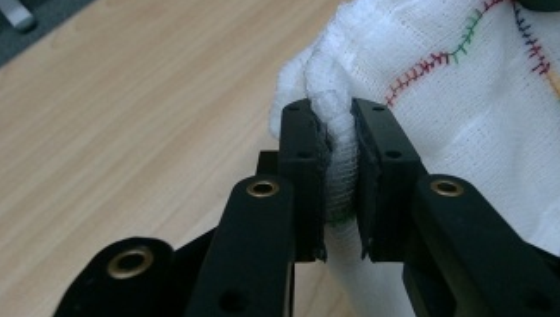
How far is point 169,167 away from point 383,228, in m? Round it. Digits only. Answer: 0.15
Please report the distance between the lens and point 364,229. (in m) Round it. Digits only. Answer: 0.09
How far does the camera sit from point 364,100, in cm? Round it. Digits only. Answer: 10
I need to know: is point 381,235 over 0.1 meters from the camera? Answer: No
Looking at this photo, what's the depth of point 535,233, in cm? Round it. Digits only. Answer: 12
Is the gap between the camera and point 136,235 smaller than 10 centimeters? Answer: No
